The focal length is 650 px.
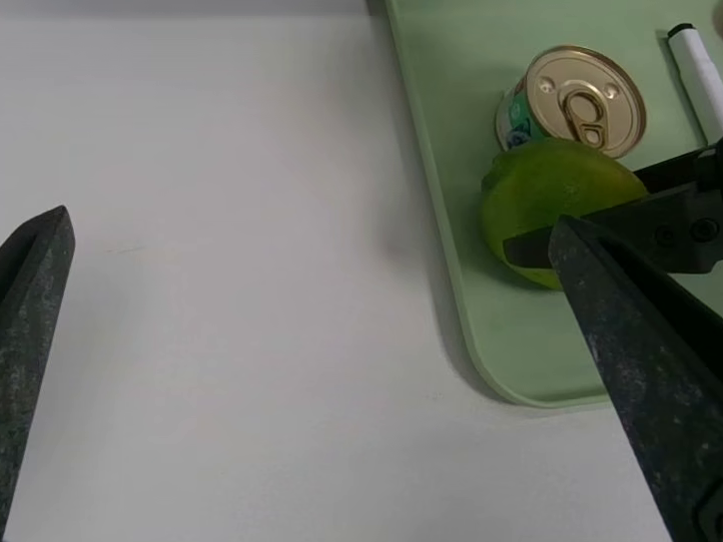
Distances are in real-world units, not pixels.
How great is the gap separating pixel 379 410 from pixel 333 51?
0.622 feet

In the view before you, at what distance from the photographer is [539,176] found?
0.289 m

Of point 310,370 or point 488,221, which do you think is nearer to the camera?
point 310,370

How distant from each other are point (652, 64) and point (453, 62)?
13.4 centimetres

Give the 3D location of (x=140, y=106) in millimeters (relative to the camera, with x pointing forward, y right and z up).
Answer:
(298, -107, 80)

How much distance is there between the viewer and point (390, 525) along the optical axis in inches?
10.89

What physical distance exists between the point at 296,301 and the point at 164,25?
0.159 metres

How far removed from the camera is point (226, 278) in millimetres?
286

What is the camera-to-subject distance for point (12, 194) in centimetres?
26.4

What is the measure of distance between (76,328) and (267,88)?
154mm

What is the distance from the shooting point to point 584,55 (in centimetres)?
34.8

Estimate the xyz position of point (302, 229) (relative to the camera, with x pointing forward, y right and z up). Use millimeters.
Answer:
(306, -29, 20)

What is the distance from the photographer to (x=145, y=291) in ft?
0.889

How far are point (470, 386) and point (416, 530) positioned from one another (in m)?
0.069

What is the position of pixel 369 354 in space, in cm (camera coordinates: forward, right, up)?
(29.8, 0.3, -3.8)

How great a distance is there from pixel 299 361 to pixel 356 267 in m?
0.054

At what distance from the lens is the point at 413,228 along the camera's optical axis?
0.327 meters

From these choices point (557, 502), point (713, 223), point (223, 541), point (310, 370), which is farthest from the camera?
point (557, 502)

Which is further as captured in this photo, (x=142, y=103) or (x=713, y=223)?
(x=142, y=103)

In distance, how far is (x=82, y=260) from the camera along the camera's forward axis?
266 mm

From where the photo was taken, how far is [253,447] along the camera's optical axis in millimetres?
267

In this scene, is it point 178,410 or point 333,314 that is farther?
point 333,314

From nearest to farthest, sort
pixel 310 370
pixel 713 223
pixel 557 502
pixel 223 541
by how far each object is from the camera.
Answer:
pixel 713 223 < pixel 223 541 < pixel 310 370 < pixel 557 502
